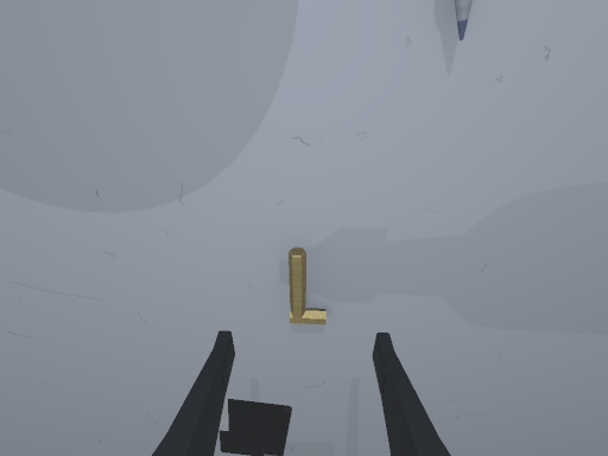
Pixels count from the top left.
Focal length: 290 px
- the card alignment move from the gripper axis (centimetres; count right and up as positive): [-3.9, -15.4]
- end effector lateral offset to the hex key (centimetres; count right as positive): -0.2
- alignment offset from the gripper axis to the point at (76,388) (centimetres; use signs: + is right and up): [-16.6, -11.4]
